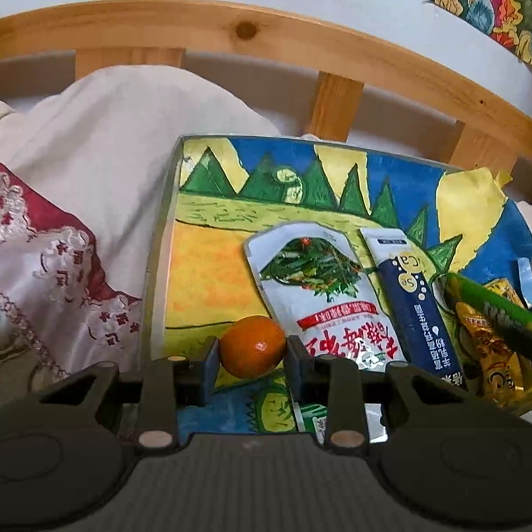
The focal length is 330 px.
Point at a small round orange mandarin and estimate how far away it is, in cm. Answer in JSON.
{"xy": [252, 346], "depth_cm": 13.6}
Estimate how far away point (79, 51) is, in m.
0.25
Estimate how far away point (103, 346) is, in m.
0.19
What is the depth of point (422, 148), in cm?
34.6
